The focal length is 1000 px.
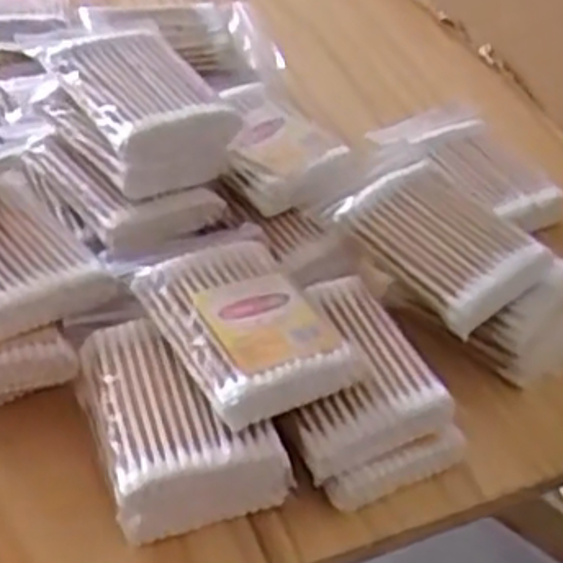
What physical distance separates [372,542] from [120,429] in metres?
0.096

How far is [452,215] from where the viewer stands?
412mm

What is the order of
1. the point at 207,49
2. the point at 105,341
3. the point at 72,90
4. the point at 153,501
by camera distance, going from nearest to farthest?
the point at 153,501
the point at 105,341
the point at 72,90
the point at 207,49

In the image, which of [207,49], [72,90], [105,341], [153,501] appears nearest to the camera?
[153,501]

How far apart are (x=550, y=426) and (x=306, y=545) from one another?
11.0 cm

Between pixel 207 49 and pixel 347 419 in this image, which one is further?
pixel 207 49

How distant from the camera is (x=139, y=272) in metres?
0.362

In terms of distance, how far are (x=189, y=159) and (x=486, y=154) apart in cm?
16.2

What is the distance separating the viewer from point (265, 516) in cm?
35.1

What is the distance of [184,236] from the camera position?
400 millimetres

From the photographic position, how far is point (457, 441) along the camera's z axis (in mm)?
365

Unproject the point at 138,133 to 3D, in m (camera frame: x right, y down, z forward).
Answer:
(-0.054, -0.055, 0.370)

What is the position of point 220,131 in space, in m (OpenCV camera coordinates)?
(-0.024, -0.060, 0.395)

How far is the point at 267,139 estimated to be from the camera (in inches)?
16.92

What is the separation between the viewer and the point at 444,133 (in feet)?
1.602

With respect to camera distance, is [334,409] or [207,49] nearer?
[334,409]

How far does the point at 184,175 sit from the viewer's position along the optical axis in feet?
1.318

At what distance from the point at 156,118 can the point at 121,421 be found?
0.116 metres

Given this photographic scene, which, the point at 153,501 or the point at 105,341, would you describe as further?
the point at 105,341

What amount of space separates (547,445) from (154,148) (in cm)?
18.7

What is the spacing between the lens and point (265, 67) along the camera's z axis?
1.588ft

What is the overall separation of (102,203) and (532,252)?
0.168 meters

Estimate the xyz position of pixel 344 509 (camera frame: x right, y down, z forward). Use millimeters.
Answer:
(22, 79, 352)
